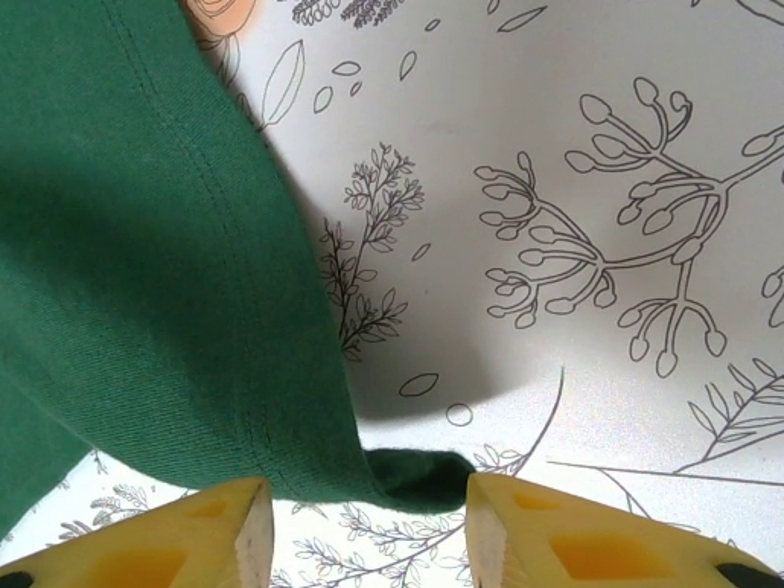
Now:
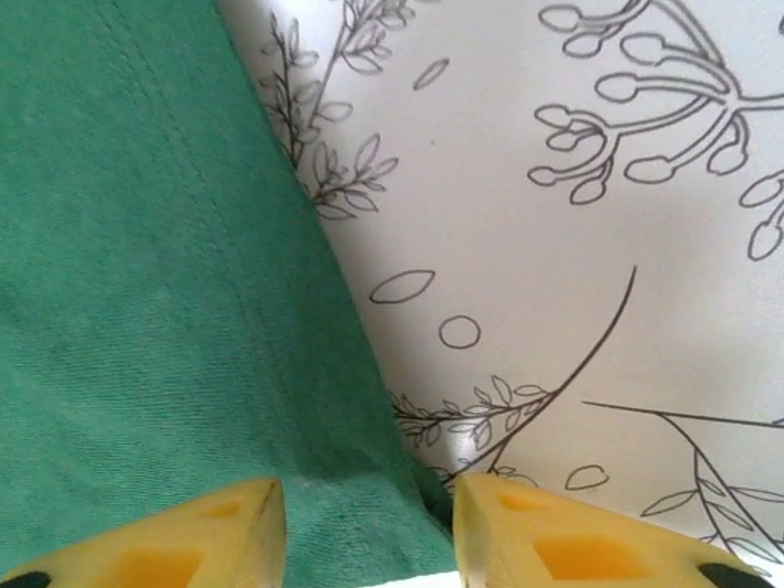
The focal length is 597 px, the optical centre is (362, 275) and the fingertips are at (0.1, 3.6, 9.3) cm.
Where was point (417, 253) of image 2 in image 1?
[426, 362]
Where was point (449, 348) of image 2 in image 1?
[454, 426]
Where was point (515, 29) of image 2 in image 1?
[467, 225]
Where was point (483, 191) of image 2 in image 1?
[461, 321]
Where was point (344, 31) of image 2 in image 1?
[368, 228]
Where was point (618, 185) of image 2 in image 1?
[542, 315]
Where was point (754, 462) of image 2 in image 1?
[668, 502]
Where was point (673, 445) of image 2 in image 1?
[612, 491]
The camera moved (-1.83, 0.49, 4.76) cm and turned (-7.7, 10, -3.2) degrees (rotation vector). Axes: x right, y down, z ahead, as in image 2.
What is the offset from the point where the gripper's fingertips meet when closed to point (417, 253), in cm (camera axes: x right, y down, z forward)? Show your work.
In image 1: (426, 362)
Lens distortion: small
With the camera's turn undone = (426, 362) rotated by (7.7, -10, 3.2) degrees = (319, 281)
Parallax in x = 319 - 417 = -98 px
Pixels from centre = 319 - 362 = -43 px
Depth = (focal length · move right - pixels from centre · move ahead) / parallax = (597 · (-1.83) - (-43) · 4.76) / (-98) = (-1092.51 - (-204.68)) / (-98) = -887.83 / (-98) = 9.1 cm
Right of the camera = (x - centre x) · depth / focal length = (417 - 362) · 9.1 / 597 = 0.8 cm
Down from the camera = (y - centre y) · depth / focal length = (253 - 275) · 9.1 / 597 = -0.3 cm
Offset = (right, down, depth) - fingertips = (0.8, -0.3, 9.1) - (0.1, 3.6, 9.3) = (0.7, -3.9, -0.2) cm
Would closing now pinch that exact spot? no
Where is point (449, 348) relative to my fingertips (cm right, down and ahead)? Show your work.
In image 1: (454, 426)
Lens distortion: small
With the camera's turn undone = (454, 426) rotated by (7.7, -10, 3.2) degrees = (342, 344)
Parallax in x = 342 - 449 = -107 px
Pixels from centre = 342 - 362 = -20 px
Depth = (focal length · move right - pixels from centre · move ahead) / parallax = (597 · (-1.83) - (-20) · 4.76) / (-107) = (-1092.51 - (-95.2)) / (-107) = -997.31 / (-107) = 9.3 cm
Right of the camera = (x - centre x) · depth / focal length = (449 - 362) · 9.3 / 597 = 1.4 cm
Down from the camera = (y - centre y) · depth / focal length = (348 - 275) · 9.3 / 597 = 1.1 cm
Offset = (right, down, depth) - fingertips = (1.4, 1.1, 9.3) - (0.1, 3.6, 9.3) = (1.3, -2.5, 0.0) cm
Would closing now pinch that exact spot? no
